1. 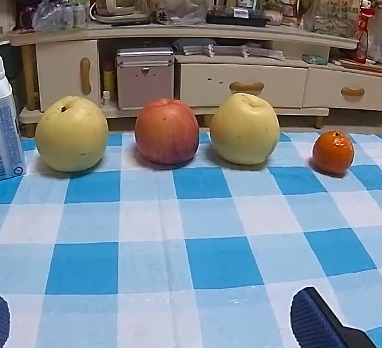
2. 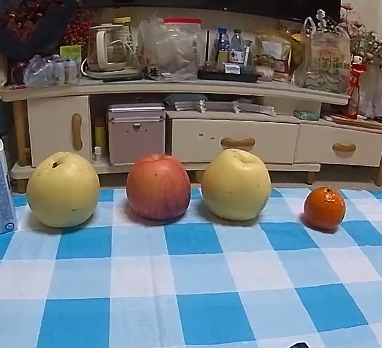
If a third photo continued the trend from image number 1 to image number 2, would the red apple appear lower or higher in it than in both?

Lower.

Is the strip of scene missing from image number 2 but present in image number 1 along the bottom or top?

Bottom.

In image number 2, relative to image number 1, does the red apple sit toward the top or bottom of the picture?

Bottom.

